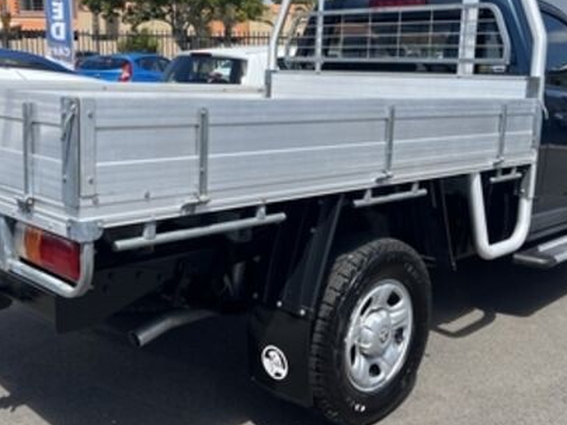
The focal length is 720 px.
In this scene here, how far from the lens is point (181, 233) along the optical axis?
7.90 ft

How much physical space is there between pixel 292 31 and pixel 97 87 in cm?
171

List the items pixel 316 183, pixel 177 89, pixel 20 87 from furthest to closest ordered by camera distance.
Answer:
pixel 177 89
pixel 20 87
pixel 316 183

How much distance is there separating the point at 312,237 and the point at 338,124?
0.50m

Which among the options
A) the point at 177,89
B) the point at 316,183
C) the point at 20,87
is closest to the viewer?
the point at 316,183

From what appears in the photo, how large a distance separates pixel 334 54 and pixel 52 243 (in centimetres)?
334

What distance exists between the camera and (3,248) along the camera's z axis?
2.58m

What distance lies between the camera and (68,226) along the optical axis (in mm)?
2175

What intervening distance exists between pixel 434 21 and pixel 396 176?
190 centimetres

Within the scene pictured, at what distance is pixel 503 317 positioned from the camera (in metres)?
4.92

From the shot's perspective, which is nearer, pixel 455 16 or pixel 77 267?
pixel 77 267

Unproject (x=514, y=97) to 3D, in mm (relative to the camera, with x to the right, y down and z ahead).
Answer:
(1311, -655, 4117)

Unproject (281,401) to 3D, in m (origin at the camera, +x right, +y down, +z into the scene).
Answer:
(-0.01, 0.94, 3.64)

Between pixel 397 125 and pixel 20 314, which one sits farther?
pixel 20 314

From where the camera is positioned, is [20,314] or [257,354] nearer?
[257,354]

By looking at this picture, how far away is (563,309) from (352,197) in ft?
8.92

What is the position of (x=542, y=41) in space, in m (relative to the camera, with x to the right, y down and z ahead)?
(1.46, -0.96, 4.07)

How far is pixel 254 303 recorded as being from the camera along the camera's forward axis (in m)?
3.20

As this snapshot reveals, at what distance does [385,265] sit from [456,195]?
0.82 m

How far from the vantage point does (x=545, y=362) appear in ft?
13.8

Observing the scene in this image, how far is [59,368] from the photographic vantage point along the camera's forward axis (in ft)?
12.9

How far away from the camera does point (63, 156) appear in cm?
216

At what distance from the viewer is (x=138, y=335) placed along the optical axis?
285 centimetres
